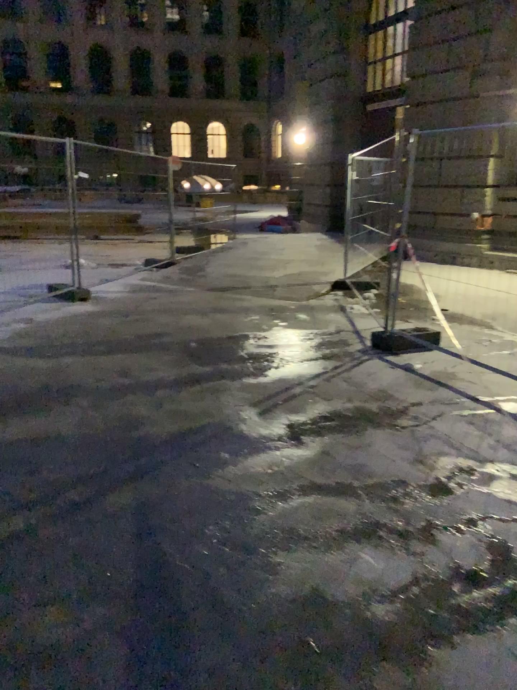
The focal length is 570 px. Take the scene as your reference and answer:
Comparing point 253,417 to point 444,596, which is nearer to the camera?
point 444,596

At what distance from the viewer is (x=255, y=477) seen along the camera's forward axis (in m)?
3.00

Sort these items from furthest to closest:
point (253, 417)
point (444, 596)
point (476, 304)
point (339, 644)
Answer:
point (476, 304), point (253, 417), point (444, 596), point (339, 644)

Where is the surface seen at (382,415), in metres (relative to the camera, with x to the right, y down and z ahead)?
(0.84, 0.52, 3.83)

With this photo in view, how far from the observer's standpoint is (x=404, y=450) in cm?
333

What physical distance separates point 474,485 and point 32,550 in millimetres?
2132

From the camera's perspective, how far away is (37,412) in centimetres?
373

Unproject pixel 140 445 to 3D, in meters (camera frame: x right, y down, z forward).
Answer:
(-0.68, 0.62, 3.33)

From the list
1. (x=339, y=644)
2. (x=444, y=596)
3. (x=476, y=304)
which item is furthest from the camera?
(x=476, y=304)

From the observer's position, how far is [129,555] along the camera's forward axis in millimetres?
2332

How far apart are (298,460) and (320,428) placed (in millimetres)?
469

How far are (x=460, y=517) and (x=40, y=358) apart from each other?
140 inches

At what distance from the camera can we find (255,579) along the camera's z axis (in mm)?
2209

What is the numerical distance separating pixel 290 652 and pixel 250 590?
319mm

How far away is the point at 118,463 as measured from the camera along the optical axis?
310 cm

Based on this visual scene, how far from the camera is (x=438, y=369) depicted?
4797 millimetres

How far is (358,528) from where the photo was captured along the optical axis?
257 centimetres

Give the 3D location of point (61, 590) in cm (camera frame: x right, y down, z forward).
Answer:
(-72, 94, 212)

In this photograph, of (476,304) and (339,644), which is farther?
(476,304)

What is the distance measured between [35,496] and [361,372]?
274 cm

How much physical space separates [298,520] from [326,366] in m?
2.27

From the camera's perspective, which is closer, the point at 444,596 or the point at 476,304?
the point at 444,596

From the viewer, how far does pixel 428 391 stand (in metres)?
4.27
